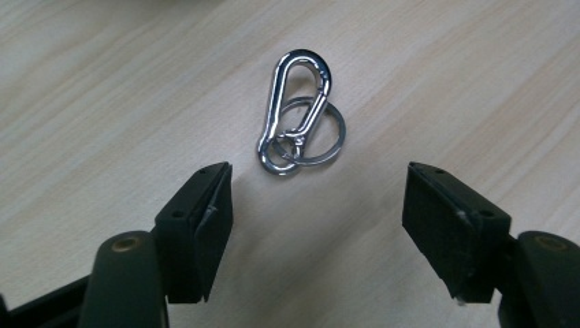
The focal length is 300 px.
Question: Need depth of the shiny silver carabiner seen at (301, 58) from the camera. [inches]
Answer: 4.6 inches

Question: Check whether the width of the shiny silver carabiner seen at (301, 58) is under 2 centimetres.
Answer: no

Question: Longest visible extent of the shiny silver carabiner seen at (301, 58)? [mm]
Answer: 46 millimetres

